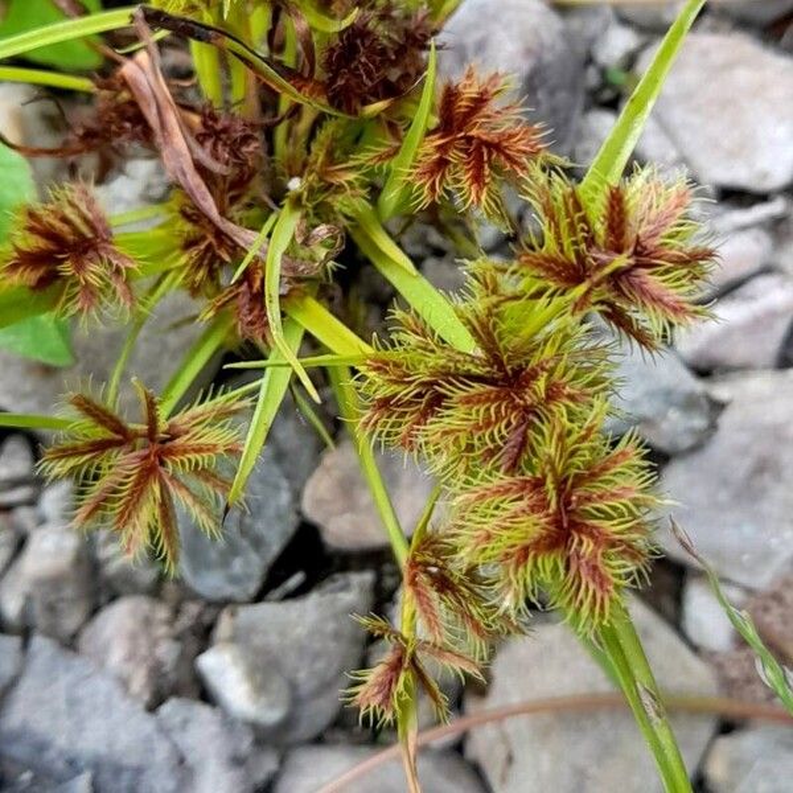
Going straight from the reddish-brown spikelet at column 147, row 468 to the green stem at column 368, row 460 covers twenty-two millimetres.
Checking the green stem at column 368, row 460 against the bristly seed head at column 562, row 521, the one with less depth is the bristly seed head.
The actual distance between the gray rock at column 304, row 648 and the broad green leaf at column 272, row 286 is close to forty-two millimetres.
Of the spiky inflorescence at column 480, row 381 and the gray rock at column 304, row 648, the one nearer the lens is the spiky inflorescence.
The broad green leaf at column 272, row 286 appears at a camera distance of one hundred thirty-five millimetres.
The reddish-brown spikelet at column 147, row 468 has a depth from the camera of one hundred thirty-eight millimetres.
